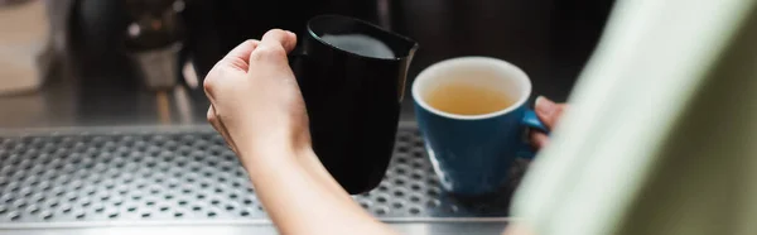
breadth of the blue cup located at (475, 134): 9.7 centimetres
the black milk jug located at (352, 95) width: 6.8 centimetres
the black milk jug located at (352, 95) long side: 12.1 centimetres
